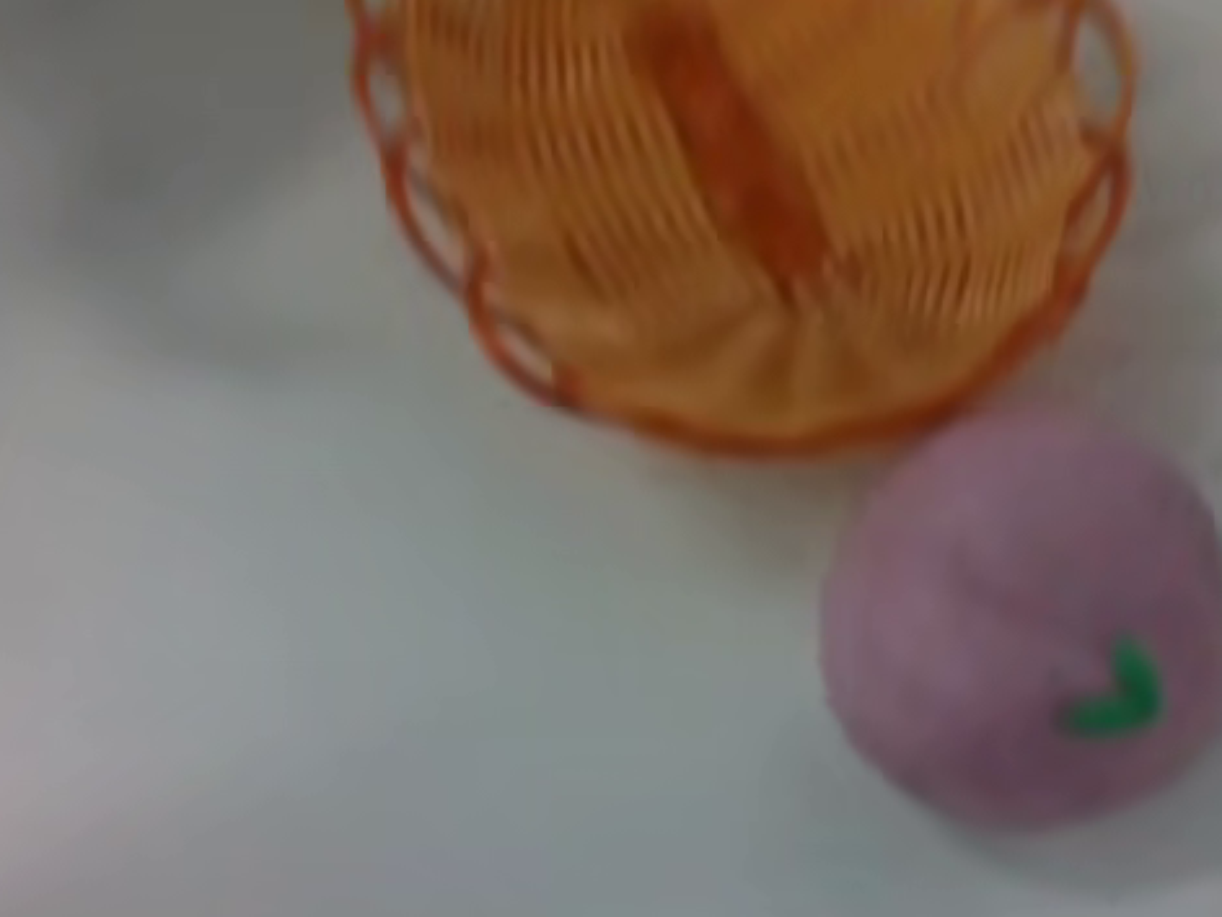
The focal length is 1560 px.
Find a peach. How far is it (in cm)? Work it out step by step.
Location: (1031, 615)
Opposite edges: (1029, 413), (1029, 830)
Size in pixels = 830 - 413 = 417 px
Real size: about 6.2 cm
Depth = focal length * real size / size in pixels = 1560 * 6.2 / 417 = 23.2 cm
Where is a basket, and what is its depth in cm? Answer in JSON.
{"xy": [731, 156], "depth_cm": 29.9}
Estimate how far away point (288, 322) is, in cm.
30.6
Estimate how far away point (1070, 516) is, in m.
0.222
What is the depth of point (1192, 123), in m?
0.296
